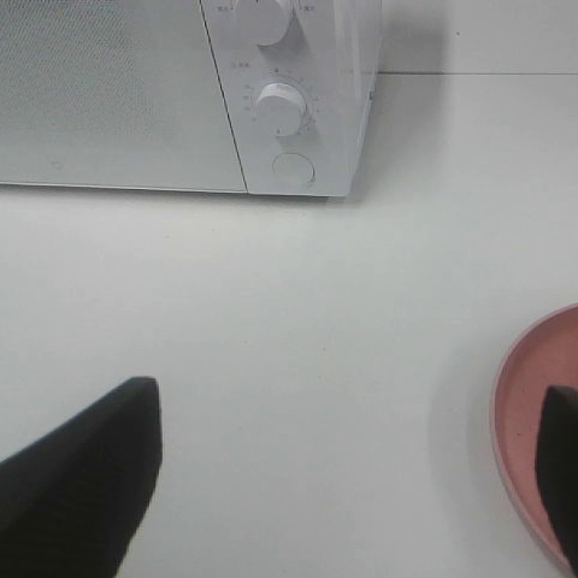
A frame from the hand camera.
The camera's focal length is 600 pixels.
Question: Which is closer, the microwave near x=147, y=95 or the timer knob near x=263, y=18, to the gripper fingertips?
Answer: the timer knob

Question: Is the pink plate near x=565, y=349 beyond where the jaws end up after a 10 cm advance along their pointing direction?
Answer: yes

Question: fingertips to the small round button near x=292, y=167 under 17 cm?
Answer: no

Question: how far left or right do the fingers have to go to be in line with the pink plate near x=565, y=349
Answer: right by 14 cm

